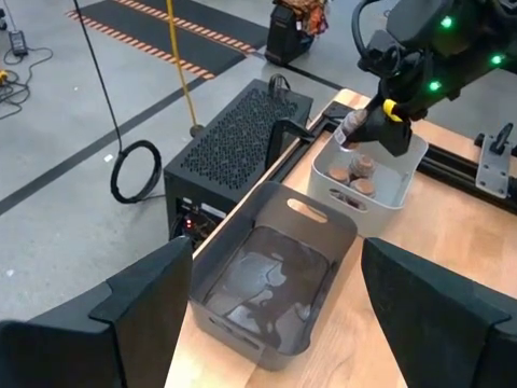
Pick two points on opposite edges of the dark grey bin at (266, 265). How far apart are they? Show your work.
Real size ≈ 20.5 cm
Edge pixels: (231, 347), (301, 194)
Size in the image = √((301 − 231)² + (347 − 194)²) = 168 px
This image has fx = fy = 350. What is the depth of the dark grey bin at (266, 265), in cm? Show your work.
Distance from the camera = focal length × real size ÷ size in the image = 350 × 20.5 ÷ 168 = 42.7 cm
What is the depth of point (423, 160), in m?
0.644
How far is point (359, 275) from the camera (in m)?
0.476
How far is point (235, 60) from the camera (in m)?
2.585
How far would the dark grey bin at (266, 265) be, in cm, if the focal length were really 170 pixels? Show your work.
Distance from the camera = focal length × real size ÷ size in the image = 170 × 20.5 ÷ 168 = 20.7 cm
